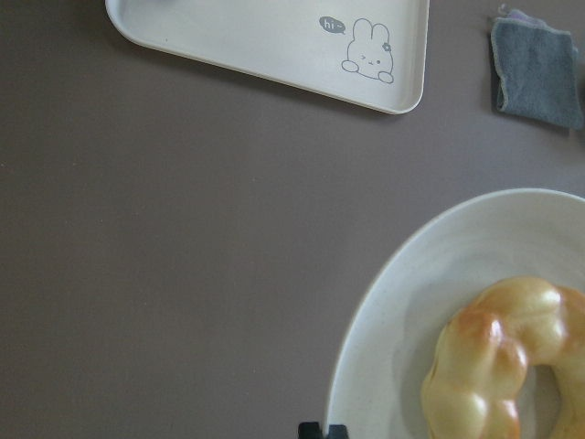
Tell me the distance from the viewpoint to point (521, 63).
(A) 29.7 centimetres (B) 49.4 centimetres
(B)
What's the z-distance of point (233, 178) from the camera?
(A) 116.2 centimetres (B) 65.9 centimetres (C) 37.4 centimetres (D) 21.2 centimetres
(C)
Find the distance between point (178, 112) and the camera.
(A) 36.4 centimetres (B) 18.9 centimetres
(A)
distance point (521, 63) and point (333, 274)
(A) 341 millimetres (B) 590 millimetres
(A)
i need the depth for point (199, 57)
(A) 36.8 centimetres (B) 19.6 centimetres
(A)
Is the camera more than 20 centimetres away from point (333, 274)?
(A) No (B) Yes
(B)
